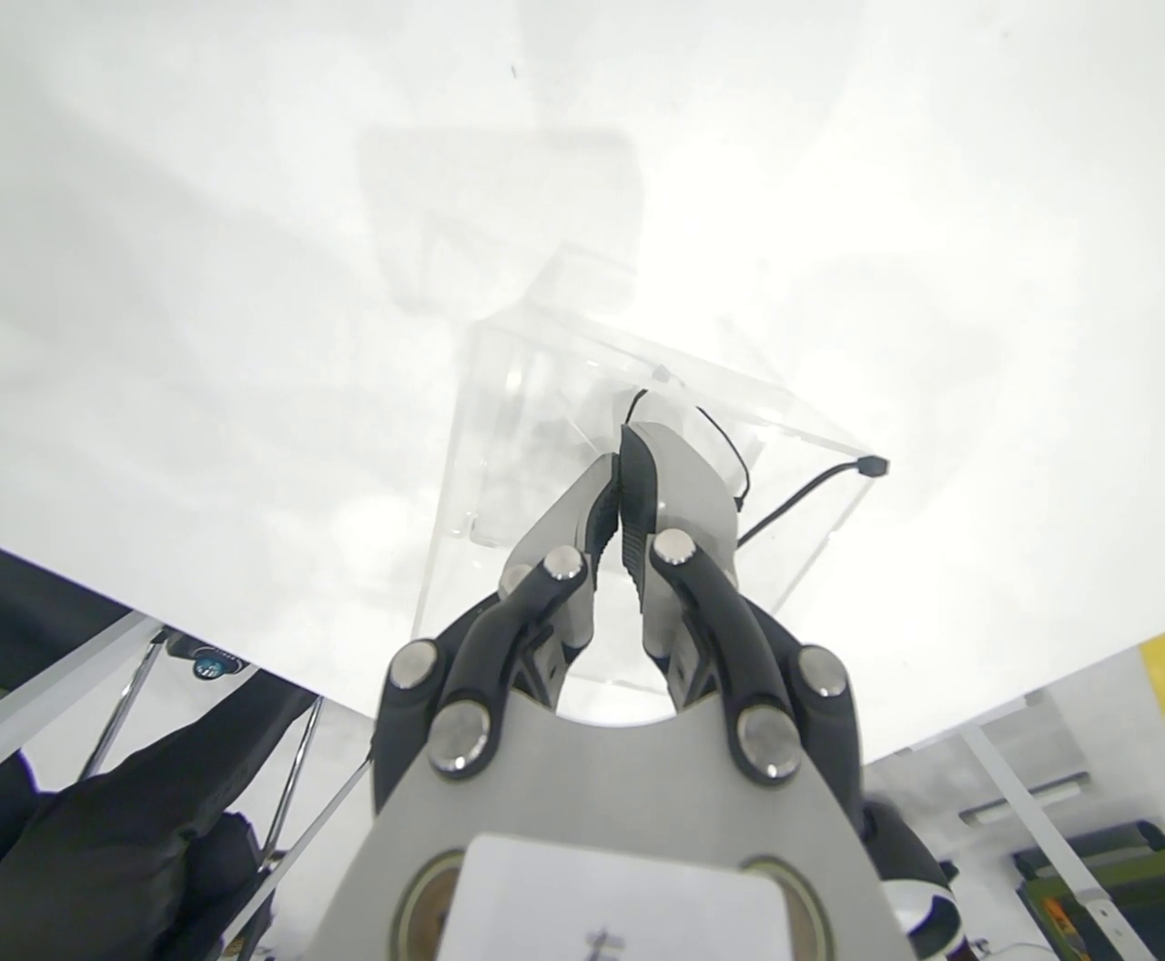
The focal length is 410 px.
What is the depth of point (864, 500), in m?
0.150
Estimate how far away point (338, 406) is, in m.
0.127
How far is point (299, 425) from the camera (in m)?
0.129
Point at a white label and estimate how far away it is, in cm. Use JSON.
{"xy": [528, 899], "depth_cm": 4.5}
